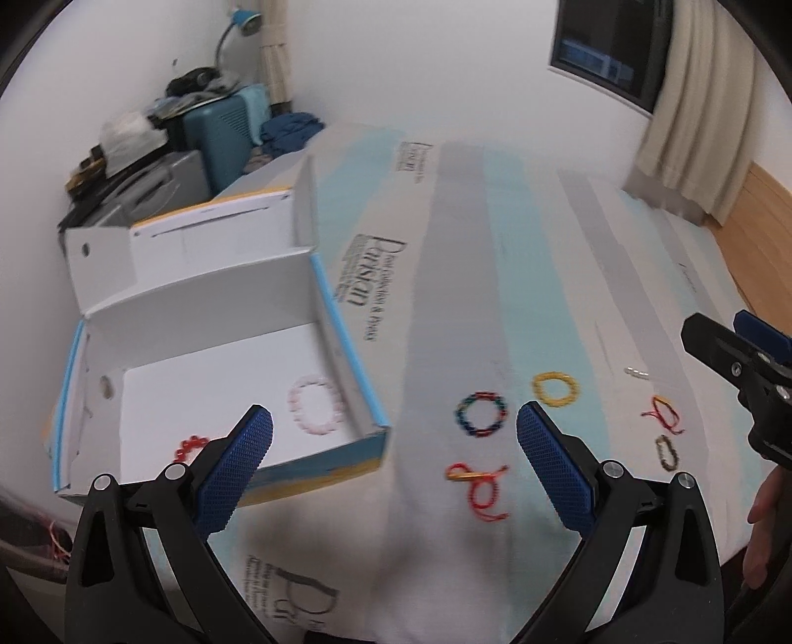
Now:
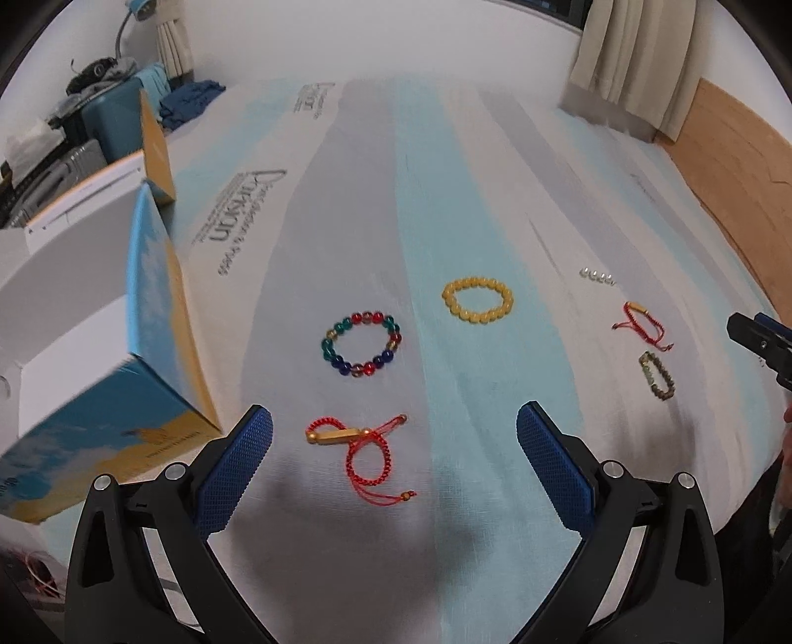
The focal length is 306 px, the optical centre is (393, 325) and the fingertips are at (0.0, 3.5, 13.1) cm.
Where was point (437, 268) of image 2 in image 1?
[530, 360]
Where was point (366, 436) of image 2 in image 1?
[483, 477]
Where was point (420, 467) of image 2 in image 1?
[513, 499]
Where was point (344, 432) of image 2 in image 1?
[471, 474]
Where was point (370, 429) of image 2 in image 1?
[486, 473]
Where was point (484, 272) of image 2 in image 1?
[560, 368]
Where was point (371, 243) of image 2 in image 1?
[484, 334]
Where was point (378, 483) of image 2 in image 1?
[488, 508]
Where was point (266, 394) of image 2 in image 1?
[417, 443]
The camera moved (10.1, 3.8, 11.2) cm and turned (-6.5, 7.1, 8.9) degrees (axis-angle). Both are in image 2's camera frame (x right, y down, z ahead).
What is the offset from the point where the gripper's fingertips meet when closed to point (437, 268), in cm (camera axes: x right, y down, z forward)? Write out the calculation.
Same point in image 1: (530, 360)
Lens distortion: too large to triangulate
Depth ≈ 31.5 cm
Right of the camera = (x - centre x) * depth / focal length = (437 - 393) * 31.5 / 306 = 4.5 cm
Down from the camera = (y - centre y) * depth / focal length = (268 - 325) * 31.5 / 306 = -5.9 cm
From the fingertips = (right, down, depth) - fingertips = (4.5, -5.9, 31.5) - (0.0, 3.5, 13.1) = (4.5, -9.4, 18.4) cm
Would the fingertips close on that exact spot? no
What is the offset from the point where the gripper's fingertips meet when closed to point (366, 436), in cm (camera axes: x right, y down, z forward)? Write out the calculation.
Same point in image 1: (483, 477)
Lens distortion: too large to triangulate
Depth ≈ 20.2 cm
Right of the camera ≈ -1.9 cm
Down from the camera ≈ 7.7 cm
From the fingertips = (right, down, depth) - fingertips = (-1.9, 7.7, 20.2) - (0.0, 3.5, 13.1) = (-1.9, 4.2, 7.1) cm
Would the fingertips close on that exact spot? no
